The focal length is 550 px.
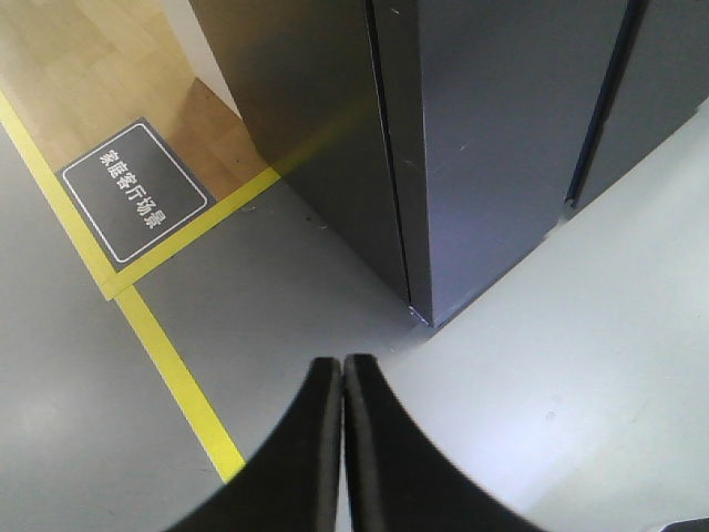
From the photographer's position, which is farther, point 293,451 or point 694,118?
point 694,118

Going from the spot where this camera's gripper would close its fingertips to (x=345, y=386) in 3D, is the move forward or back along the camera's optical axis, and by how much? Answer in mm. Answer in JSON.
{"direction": "back", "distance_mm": 27}

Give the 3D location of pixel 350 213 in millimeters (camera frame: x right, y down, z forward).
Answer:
(20, -66, 1038)

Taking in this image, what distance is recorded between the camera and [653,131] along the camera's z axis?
113.3 centimetres

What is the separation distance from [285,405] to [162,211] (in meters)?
0.609

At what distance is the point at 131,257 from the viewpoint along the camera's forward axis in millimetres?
1350

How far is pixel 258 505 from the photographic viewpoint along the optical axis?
6.4cm

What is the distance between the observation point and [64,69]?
1.707 m

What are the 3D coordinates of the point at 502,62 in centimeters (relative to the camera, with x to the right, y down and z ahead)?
(18.1, -20.7, 60.3)

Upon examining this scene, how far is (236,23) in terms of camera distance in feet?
2.820

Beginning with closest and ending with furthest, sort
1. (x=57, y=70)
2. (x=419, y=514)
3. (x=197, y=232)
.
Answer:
(x=419, y=514) < (x=197, y=232) < (x=57, y=70)

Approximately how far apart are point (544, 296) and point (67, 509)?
1.070m

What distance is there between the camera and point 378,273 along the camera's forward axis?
1175 mm

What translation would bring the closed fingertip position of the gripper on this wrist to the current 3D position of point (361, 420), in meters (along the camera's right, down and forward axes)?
(0.003, -0.002, -0.032)

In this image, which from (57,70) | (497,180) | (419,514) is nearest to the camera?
(419,514)

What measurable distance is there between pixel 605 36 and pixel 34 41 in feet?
5.815

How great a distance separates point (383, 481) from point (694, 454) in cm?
114.1

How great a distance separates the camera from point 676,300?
108.0 cm

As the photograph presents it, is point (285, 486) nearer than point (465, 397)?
Yes

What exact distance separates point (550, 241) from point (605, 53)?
1.658ft

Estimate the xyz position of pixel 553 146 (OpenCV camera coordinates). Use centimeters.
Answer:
(33.7, -16.0, 85.8)

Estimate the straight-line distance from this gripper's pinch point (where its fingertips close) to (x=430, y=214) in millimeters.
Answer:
634

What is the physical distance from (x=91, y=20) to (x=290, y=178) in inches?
41.38

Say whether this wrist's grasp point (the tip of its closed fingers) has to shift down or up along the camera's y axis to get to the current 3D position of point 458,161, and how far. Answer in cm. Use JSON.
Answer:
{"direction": "up", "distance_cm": 14.0}

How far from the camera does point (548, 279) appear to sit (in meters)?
1.145

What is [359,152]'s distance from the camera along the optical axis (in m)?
0.778
